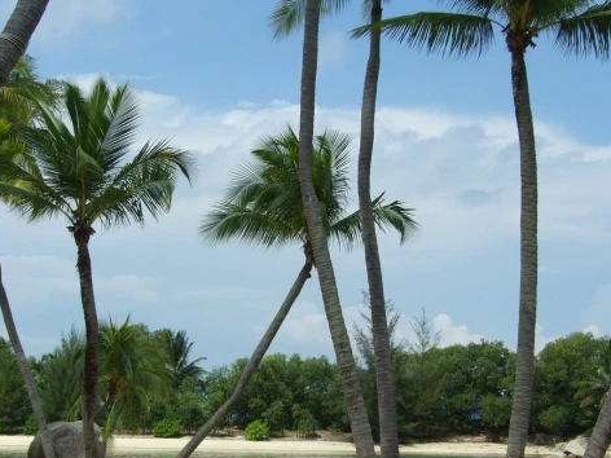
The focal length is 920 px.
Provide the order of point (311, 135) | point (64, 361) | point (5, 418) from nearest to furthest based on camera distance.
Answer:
point (311, 135) < point (64, 361) < point (5, 418)

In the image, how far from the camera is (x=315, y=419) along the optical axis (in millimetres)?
62931

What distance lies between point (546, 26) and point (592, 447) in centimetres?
683

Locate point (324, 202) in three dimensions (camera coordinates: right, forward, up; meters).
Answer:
(0.40, 19.53, 0.56)

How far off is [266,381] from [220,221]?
44010mm

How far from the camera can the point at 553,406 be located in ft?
195

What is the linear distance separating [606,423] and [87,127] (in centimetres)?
951

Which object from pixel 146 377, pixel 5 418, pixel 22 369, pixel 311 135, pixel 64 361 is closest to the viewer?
pixel 311 135

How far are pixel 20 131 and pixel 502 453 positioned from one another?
155 feet

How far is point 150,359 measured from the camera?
25304 millimetres

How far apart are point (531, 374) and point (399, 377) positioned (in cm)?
4638

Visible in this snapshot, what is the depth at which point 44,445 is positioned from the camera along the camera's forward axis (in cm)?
1759

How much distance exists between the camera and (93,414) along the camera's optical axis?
623 inches

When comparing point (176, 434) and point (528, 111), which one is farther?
point (176, 434)

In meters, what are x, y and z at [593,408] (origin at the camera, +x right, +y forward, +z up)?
(18.48, 59.53, -11.51)

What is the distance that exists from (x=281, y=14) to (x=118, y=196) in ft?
21.1

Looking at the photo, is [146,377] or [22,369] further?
[146,377]

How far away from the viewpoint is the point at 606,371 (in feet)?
192

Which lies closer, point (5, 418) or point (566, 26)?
point (566, 26)

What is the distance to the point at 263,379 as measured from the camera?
6245 centimetres

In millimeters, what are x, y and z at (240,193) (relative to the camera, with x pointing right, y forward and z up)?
(-1401, 19695, 761)

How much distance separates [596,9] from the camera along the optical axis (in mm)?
15355

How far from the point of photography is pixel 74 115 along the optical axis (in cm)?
1558
